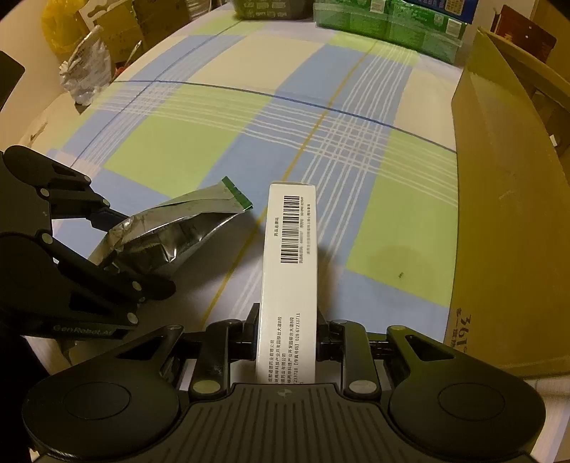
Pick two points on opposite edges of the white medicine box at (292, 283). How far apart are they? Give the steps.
Real size ≈ 2.1 cm
Edges: (262, 282), (317, 284)
Size in pixels = √((317 - 262)² + (284 - 282)²) = 55 px
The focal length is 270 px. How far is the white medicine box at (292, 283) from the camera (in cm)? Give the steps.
Depth = focal length · real size / size in pixels = 270 · 2.1 / 55 = 10.3 cm
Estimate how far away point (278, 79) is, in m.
0.292
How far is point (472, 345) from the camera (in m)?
0.118
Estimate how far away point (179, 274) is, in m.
0.196
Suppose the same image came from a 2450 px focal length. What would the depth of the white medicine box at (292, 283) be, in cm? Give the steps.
Depth = focal length · real size / size in pixels = 2450 · 2.1 / 55 = 93.5 cm
